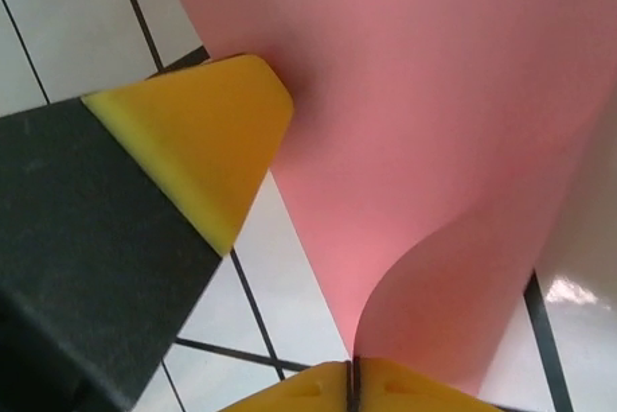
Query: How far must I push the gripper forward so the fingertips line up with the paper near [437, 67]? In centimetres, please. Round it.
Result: Close to 3 cm.
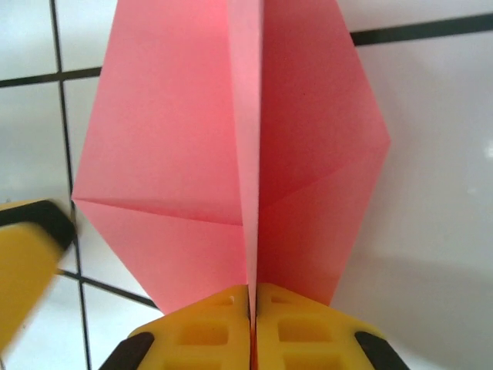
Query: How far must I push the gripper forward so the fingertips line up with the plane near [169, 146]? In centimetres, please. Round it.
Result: Close to 2 cm.
